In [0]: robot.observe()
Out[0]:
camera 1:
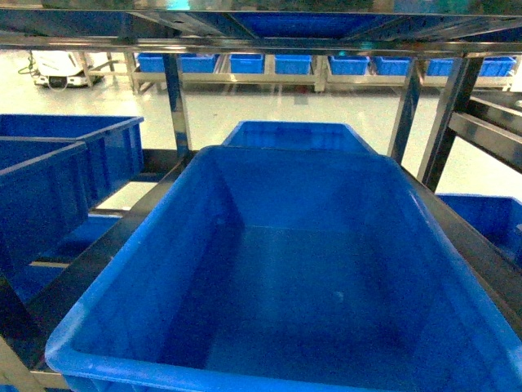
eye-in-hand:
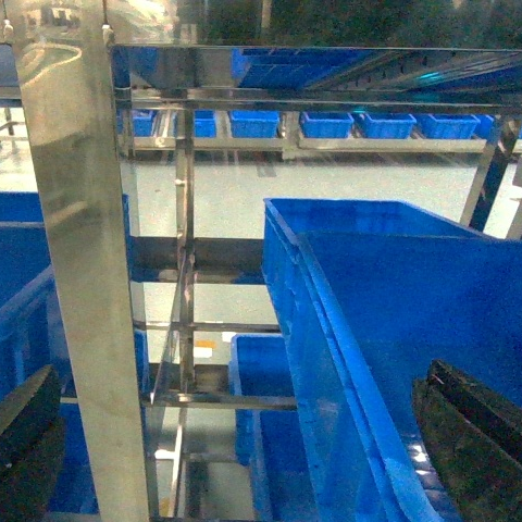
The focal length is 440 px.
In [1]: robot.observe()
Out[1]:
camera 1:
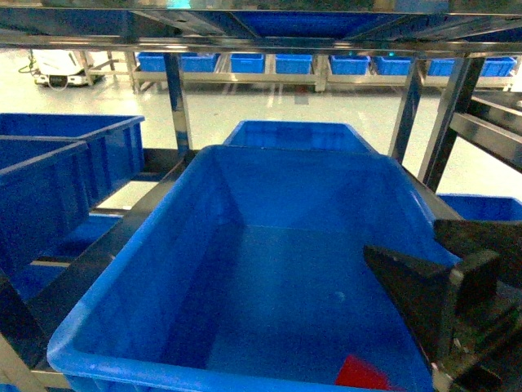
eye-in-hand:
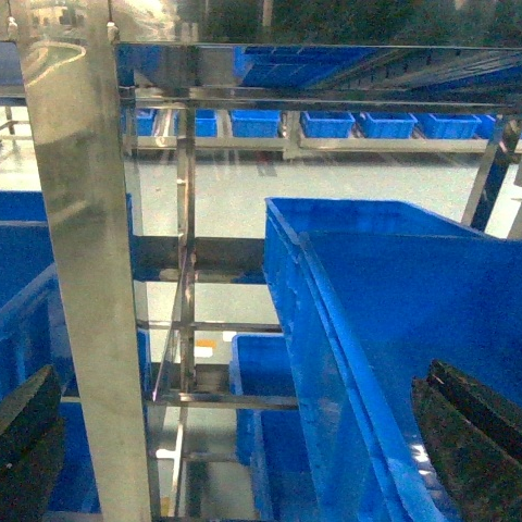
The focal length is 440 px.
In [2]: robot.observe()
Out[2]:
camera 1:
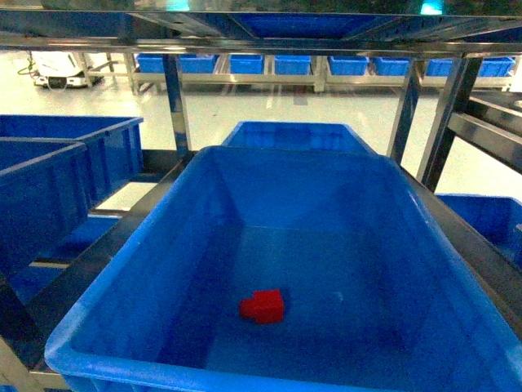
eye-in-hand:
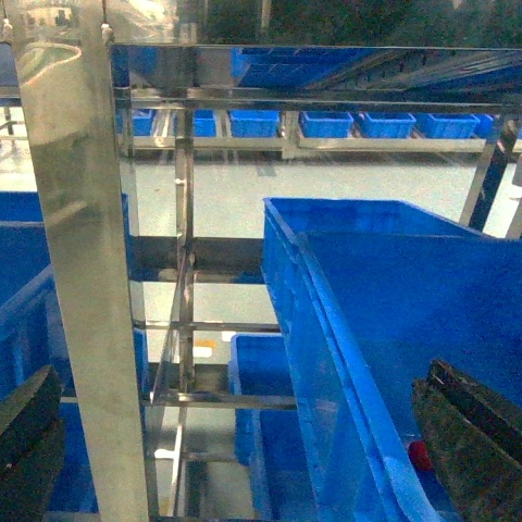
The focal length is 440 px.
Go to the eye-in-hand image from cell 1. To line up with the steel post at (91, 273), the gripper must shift left.
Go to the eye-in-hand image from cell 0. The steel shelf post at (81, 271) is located 5.2 in from the end effector's fingertips.
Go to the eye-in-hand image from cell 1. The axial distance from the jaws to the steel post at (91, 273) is 4.3 in.
